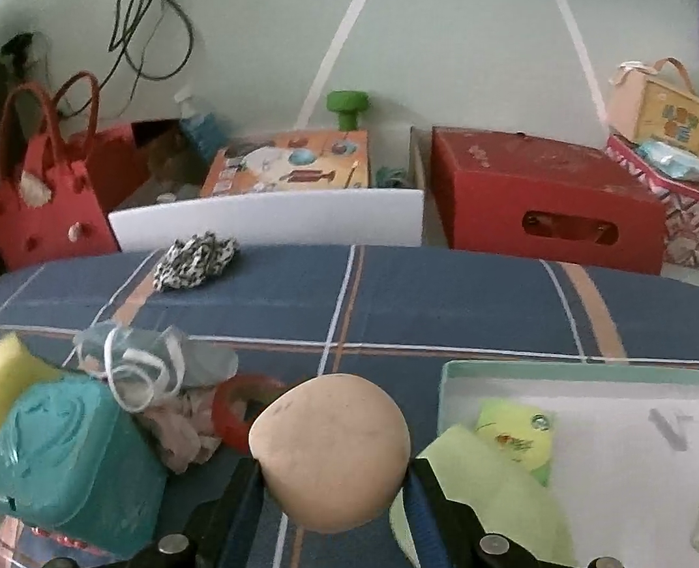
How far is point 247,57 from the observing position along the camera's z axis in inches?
24.66

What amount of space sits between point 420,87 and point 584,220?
0.358 m

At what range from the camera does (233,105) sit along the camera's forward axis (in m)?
0.680

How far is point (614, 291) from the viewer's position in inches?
13.62

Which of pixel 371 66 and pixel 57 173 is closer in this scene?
pixel 57 173

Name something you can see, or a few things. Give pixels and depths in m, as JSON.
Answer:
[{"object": "tan round ball", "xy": [330, 451], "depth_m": 0.106}]

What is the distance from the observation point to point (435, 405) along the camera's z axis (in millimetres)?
247

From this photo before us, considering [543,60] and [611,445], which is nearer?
[611,445]

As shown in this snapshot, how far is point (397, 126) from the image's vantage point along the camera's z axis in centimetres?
68.3

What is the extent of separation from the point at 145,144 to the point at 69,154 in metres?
0.129

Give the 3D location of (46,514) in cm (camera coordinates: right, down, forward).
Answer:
(-12.9, 9.0, 11.2)

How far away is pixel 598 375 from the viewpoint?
23.0cm

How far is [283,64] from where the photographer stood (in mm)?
635

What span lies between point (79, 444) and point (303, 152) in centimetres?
49.4

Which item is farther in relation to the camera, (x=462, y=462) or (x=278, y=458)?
(x=462, y=462)

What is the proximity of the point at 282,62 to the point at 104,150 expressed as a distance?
0.340 m

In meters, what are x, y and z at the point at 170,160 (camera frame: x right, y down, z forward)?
(-0.307, -0.230, 0.638)

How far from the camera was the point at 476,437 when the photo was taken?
0.605ft
